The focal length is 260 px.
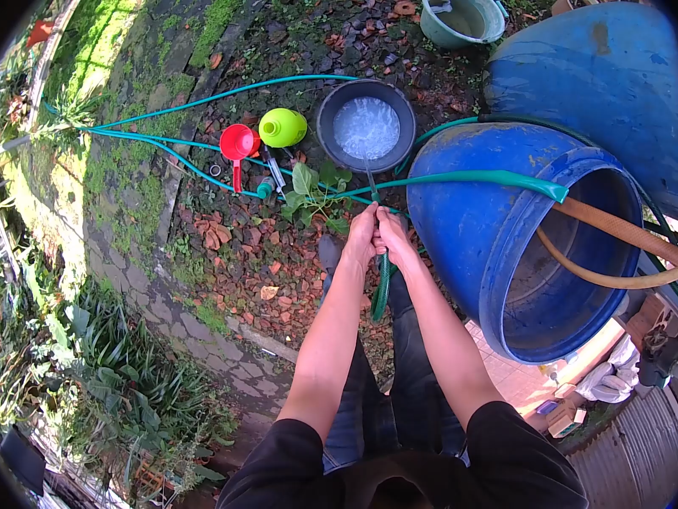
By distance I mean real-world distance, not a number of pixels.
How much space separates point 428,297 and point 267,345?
1.289 meters

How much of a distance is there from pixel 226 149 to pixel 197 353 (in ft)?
4.719

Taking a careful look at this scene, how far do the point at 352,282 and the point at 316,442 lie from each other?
0.890 ft

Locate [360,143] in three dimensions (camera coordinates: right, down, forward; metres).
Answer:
(0.071, -0.385, 0.845)

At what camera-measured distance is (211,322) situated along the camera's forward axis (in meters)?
1.446

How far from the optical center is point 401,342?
27.20 inches

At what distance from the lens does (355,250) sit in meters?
0.476

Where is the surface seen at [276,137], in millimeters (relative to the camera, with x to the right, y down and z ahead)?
(-201, -372, 758)

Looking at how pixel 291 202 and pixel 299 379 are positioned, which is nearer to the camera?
pixel 299 379

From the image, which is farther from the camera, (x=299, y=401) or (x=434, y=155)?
(x=434, y=155)

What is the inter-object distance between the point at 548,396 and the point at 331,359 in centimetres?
217.9

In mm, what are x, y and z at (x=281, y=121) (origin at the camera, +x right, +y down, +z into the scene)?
(-180, -411, 722)

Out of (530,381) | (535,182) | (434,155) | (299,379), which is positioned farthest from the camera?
(530,381)

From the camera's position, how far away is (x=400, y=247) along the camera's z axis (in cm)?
45.9

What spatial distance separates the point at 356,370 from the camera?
580 mm

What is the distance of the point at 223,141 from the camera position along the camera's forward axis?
853 millimetres

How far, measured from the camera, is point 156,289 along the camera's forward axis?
4.546 feet

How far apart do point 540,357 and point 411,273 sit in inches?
13.21

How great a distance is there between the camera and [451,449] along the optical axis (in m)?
0.359

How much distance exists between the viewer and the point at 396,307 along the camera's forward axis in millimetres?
805

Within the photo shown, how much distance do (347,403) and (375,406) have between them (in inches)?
2.45

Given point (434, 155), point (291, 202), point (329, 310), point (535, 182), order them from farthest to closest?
1. point (291, 202)
2. point (434, 155)
3. point (329, 310)
4. point (535, 182)

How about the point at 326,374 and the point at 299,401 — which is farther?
the point at 326,374
